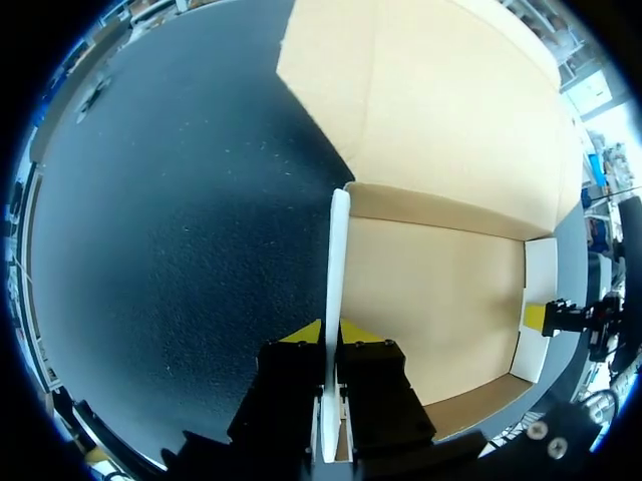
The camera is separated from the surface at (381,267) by 12.3cm.
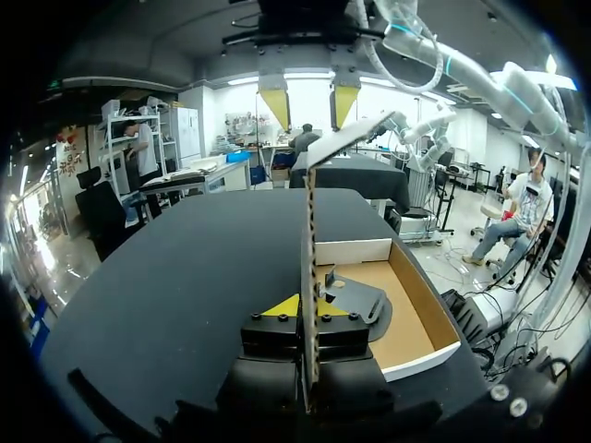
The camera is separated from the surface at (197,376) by 13.2cm.
